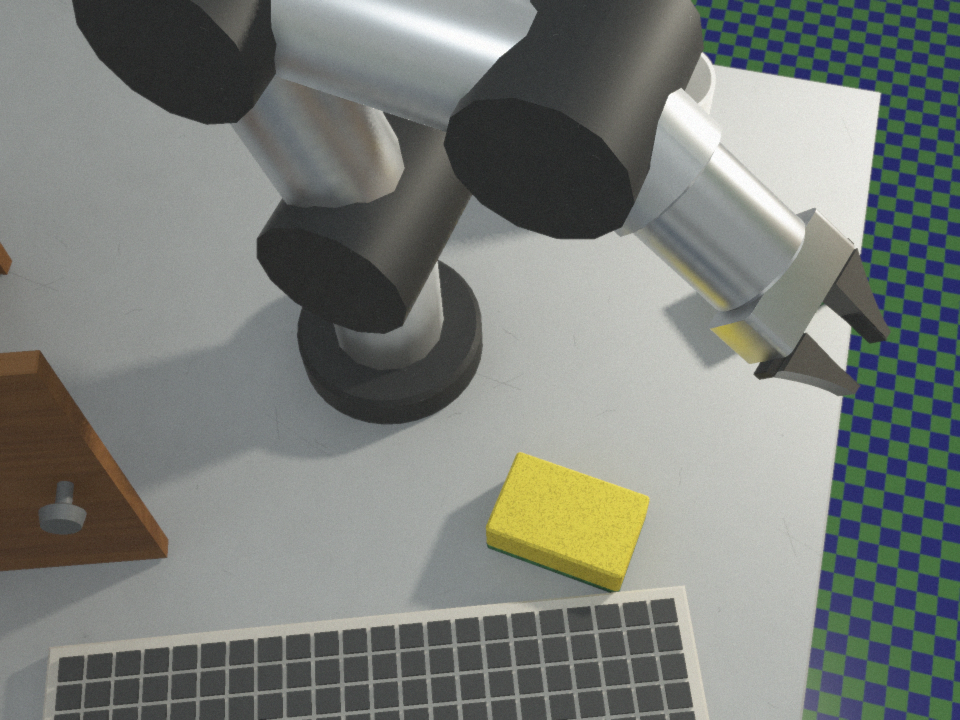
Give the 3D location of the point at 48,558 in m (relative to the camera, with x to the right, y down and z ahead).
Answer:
(-0.301, 0.138, 0.841)

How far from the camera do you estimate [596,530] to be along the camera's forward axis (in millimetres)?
823

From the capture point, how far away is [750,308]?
664mm

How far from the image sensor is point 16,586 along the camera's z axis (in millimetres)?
852

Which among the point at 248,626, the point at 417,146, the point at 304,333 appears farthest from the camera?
the point at 304,333

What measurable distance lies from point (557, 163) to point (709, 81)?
36.1 cm

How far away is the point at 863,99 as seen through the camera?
105.4 centimetres

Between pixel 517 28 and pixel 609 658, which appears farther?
pixel 609 658

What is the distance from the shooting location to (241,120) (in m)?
0.69

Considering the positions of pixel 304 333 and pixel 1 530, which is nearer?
pixel 1 530

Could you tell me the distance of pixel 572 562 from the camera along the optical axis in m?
0.81

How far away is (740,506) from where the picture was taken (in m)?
0.87

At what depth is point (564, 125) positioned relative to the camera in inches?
23.24

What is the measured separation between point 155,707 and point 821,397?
52.4 cm

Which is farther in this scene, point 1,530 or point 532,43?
point 1,530

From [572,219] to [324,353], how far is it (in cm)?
30.7

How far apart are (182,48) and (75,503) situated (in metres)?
0.31

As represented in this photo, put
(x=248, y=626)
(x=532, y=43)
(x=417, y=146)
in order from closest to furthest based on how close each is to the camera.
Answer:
1. (x=532, y=43)
2. (x=417, y=146)
3. (x=248, y=626)

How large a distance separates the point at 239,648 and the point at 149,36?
0.41 metres

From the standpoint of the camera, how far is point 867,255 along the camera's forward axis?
2107mm

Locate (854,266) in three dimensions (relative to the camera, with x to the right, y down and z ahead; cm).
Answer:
(21.8, -5.4, 70.1)

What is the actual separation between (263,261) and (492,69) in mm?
239

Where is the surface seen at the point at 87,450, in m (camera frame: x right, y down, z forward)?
(-0.229, 0.053, 0.705)
